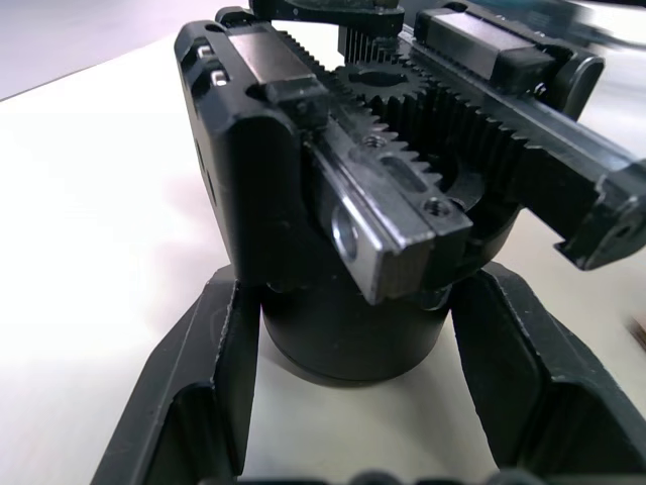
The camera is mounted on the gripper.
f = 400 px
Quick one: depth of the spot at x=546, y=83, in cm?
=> 6.3 centimeters.
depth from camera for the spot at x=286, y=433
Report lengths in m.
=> 0.088 meters.
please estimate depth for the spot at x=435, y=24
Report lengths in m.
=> 0.070 meters.
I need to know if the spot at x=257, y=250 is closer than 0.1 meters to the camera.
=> Yes.
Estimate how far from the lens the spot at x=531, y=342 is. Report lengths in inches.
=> 2.4 inches.
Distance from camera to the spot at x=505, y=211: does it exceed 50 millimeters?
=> Yes.
